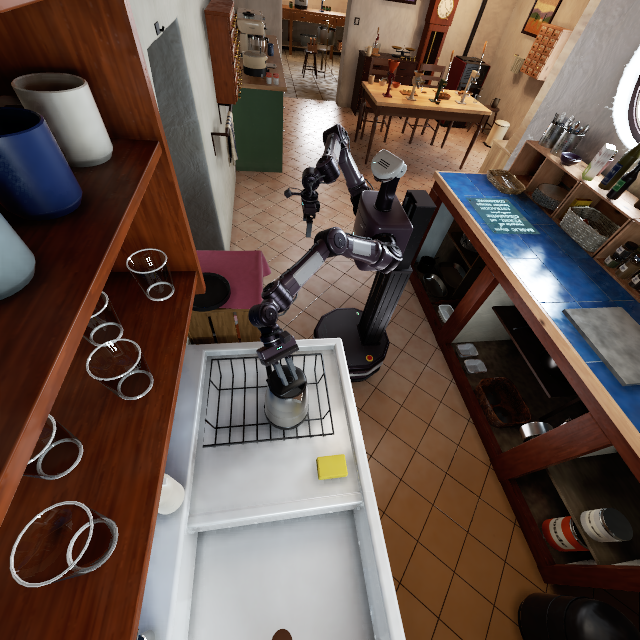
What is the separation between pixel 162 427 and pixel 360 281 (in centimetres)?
242.4

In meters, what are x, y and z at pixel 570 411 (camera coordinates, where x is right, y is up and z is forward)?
(1.752, -0.640, 2.088)

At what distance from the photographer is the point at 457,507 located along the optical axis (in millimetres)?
1683

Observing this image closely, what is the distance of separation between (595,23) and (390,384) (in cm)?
273.0

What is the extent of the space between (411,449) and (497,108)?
6208 mm

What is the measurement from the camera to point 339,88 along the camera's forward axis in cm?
557.0

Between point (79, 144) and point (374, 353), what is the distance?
1.767 m

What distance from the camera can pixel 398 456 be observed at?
182.2cm

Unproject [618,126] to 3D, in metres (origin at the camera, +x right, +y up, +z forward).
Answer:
(1.854, 1.202, 1.855)

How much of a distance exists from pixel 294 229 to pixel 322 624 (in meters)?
2.944

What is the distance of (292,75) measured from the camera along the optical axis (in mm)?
6766

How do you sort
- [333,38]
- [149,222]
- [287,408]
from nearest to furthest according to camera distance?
1. [149,222]
2. [287,408]
3. [333,38]

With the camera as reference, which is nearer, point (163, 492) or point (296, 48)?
point (163, 492)

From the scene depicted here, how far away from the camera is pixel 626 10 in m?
1.785

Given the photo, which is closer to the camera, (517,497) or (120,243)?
(120,243)

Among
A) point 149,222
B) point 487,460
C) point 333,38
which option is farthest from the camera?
point 333,38

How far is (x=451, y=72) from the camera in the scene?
5.333 m

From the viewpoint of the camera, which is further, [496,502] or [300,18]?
[300,18]

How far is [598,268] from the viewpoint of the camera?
5.651 ft

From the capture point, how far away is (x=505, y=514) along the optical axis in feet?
5.537

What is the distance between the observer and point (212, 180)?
214.2 centimetres

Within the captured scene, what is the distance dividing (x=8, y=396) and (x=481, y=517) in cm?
211.4

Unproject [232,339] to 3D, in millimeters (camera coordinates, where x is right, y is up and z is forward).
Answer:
(-372, -83, 1268)
